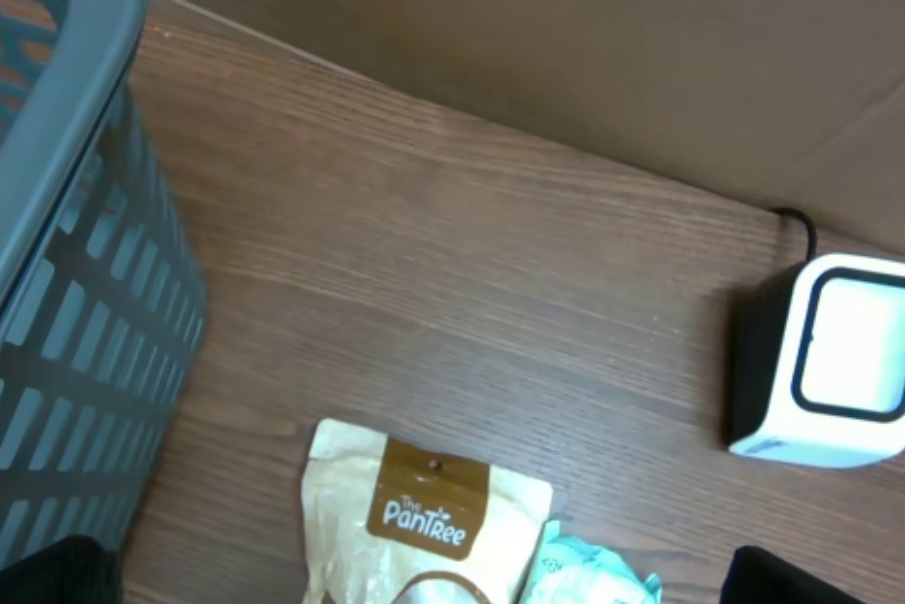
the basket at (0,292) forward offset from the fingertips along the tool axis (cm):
5.5
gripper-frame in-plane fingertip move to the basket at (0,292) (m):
0.088 to the left, 0.024 up
